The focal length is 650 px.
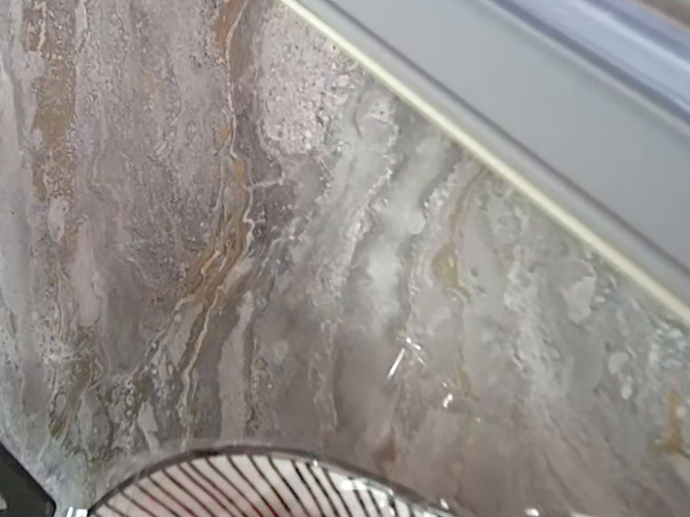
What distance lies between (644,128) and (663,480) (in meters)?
0.085

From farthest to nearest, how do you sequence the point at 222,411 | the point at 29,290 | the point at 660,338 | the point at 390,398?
the point at 29,290 > the point at 222,411 > the point at 390,398 > the point at 660,338

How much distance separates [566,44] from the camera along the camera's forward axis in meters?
0.115

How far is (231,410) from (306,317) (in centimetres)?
3.9

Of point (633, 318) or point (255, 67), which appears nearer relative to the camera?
point (633, 318)

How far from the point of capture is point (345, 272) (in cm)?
19.9

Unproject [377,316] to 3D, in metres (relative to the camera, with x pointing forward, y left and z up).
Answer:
(0.193, -0.008, -0.015)

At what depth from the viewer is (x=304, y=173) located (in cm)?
20.8

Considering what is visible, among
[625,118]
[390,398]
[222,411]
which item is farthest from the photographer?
[222,411]

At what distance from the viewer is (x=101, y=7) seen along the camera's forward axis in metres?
0.260

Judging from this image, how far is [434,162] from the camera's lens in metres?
0.190

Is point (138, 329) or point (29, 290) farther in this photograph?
point (29, 290)

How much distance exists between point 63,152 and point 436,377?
0.177 meters

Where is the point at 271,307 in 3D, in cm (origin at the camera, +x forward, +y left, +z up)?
(20.9, 2.5, -1.4)

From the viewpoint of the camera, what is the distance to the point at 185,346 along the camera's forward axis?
22.2cm

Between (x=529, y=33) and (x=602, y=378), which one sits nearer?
(x=529, y=33)

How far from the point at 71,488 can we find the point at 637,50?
22.6 cm

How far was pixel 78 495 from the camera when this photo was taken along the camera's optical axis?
0.236 metres

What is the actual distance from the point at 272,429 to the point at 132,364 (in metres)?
0.062

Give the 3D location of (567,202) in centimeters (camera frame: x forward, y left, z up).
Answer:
(11.6, -3.7, 0.9)

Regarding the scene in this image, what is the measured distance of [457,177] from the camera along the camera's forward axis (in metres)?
0.187

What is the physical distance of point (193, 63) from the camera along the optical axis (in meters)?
0.234

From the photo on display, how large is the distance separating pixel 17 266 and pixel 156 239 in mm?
79
